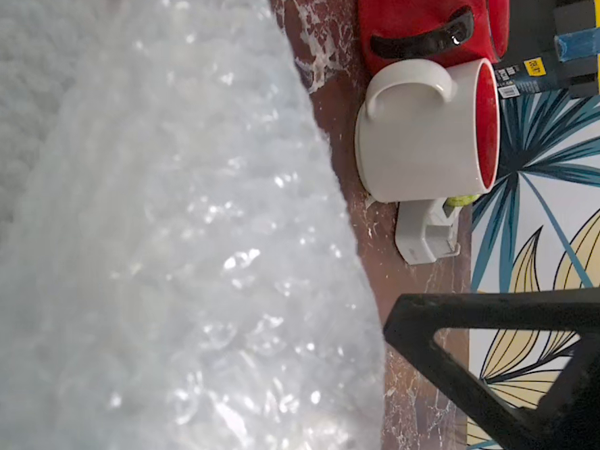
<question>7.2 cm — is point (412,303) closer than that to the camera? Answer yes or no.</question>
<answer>no</answer>
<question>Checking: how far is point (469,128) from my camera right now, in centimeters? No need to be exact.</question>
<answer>33</answer>
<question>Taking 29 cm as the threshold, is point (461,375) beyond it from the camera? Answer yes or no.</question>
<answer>no</answer>
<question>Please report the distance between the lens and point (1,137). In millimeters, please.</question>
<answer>131</answer>
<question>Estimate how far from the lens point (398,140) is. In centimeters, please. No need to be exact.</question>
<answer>35</answer>
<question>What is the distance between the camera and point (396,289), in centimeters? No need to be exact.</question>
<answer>45</answer>
